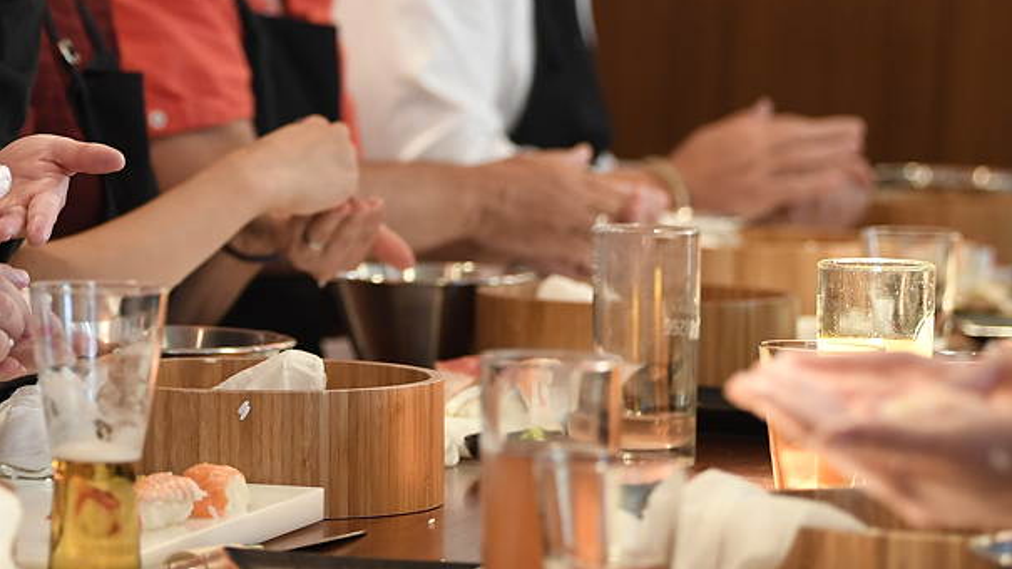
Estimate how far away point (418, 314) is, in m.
3.027
